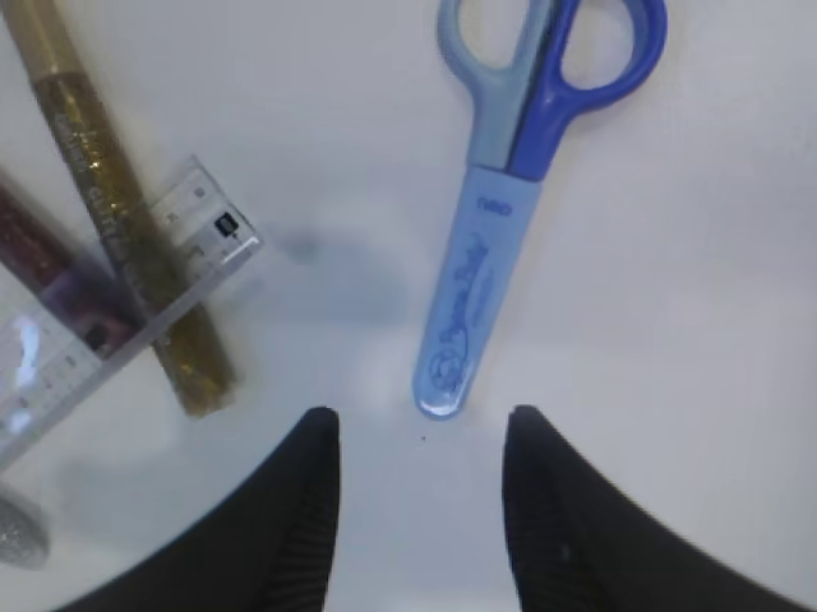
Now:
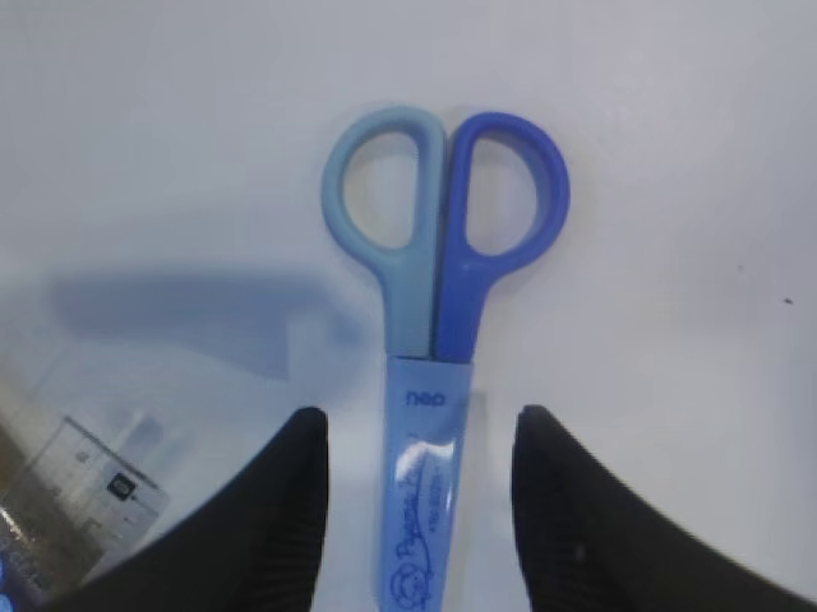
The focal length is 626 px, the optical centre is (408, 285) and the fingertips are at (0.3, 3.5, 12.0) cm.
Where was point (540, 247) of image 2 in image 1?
[627, 87]
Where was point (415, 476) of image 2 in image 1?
[471, 273]
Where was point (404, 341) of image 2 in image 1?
[485, 152]
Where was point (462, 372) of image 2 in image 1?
[532, 190]
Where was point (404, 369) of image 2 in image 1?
[480, 177]
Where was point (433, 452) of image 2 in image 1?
[490, 254]
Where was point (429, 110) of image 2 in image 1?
out of view
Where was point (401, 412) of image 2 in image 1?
[470, 213]
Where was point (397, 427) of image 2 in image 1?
[464, 226]
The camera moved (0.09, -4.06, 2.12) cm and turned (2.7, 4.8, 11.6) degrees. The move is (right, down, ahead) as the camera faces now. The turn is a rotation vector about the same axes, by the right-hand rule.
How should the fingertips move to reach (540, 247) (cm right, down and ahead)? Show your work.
In image 1: (627, 87)
Lens distortion: small
With the camera's turn undone = (627, 87) rotated by (-2.7, -4.8, -11.6) degrees = (528, 90)
Shift in y = 90 - 247 = -157 px
Pixels from centre = 90 - 285 = -195 px
Depth = (focal length * move down - pixels from centre * move ahead) / shift = (626 * (-4.06) - (-195) * 2.12) / (-157) = (-2541.56 - (-413.4)) / (-157) = -2128.16 / (-157) = 13.6 cm
Right of the camera = (x - centre x) * depth / focal length = (540 - 408) * 13.6 / 626 = 2.9 cm
Down from the camera = (y - centre y) * depth / focal length = (247 - 285) * 13.6 / 626 = -0.8 cm
Offset = (right, down, depth) - fingertips = (2.9, -0.8, 13.6) - (0.3, 3.5, 12.0) = (2.6, -4.3, 1.6) cm
If I closed now, would that point be between the fingertips? no
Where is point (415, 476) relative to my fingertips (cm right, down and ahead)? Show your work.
In image 1: (471, 273)
Lens distortion: small
With the camera's turn undone = (471, 273) rotated by (-2.7, -4.8, -11.6) degrees = (418, 295)
Shift in y = 295 - 476 = -181 px
Pixels from centre = 295 - 285 = 10 px
Depth = (focal length * move down - pixels from centre * move ahead) / shift = (626 * (-4.06) - 10 * 2.12) / (-181) = (-2541.56 - 21.2) / (-181) = -2562.76 / (-181) = 14.2 cm
Right of the camera = (x - centre x) * depth / focal length = (415 - 408) * 14.2 / 626 = 0.2 cm
Down from the camera = (y - centre y) * depth / focal length = (476 - 285) * 14.2 / 626 = 4.3 cm
Offset = (right, down, depth) - fingertips = (0.2, 4.3, 14.2) - (0.3, 3.5, 12.0) = (-0.1, 0.8, 2.2) cm
If I closed now, would that point be between the fingertips? no
